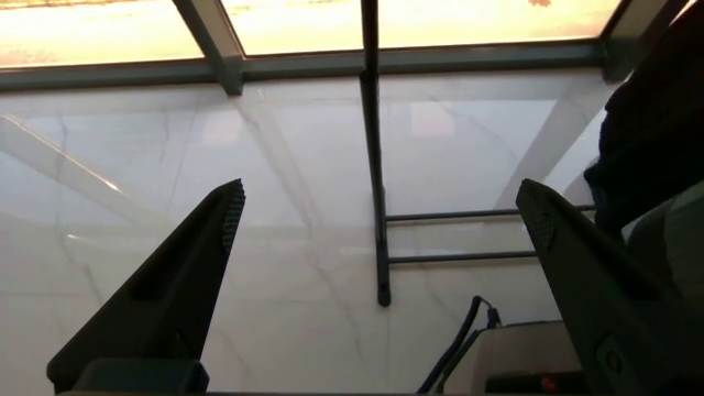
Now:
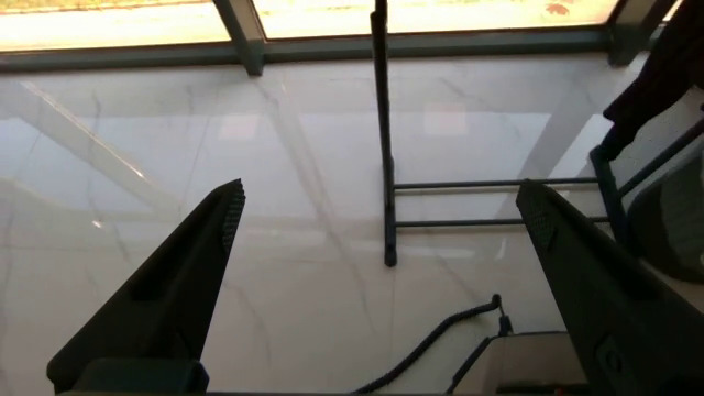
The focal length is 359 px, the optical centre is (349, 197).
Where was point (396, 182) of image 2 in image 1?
[388, 213]
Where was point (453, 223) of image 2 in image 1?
[446, 256]
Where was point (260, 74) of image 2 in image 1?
[239, 93]
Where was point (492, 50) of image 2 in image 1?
[483, 65]
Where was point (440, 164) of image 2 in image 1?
[432, 191]
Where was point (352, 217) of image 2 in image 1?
[342, 250]
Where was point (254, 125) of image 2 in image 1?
[235, 151]
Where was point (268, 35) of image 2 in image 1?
[247, 51]
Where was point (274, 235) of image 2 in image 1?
[261, 272]
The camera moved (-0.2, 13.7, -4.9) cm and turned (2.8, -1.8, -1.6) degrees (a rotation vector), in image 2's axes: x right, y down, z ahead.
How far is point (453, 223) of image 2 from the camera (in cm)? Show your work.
Match in image 1: (446, 256)
Lens distortion: small
Corrected for the turn = (446, 256) rotated by (-2.8, 1.8, 1.6) degrees = (457, 278)
Parallax in y = 278 - 223 = 55 px
Pixels from centre = 278 - 197 = 81 px
Depth = (focal length * move down - pixels from centre * move ahead) / parallax = (359 * 13.7 - 81 * (-4.9)) / 55 = (4918.3 - (-396.9)) / 55 = 5315.2 / 55 = 96.6 cm
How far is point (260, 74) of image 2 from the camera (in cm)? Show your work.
Match in image 1: (239, 93)
Lens distortion: small
Corrected for the turn = (239, 93) rotated by (-2.8, 1.8, 1.6) degrees = (255, 110)
Parallax in y = 110 - 74 = 36 px
Pixels from centre = 110 - 197 = -87 px
Depth = (focal length * move down - pixels from centre * move ahead) / parallax = (359 * 13.7 - (-87) * (-4.9)) / 36 = (4918.3 - 426.3) / 36 = 4492 / 36 = 124.8 cm
